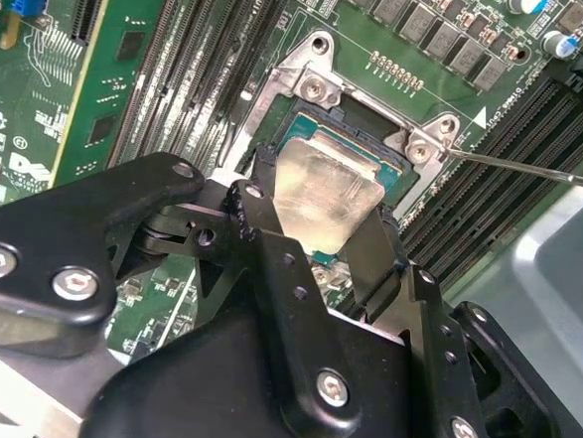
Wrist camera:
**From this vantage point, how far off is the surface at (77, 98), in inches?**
It's about 4.3 in away.

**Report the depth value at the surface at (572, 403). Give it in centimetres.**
The surface at (572, 403) sits about 12.8 cm away.

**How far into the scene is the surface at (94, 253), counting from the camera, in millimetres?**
67 mm from the camera.

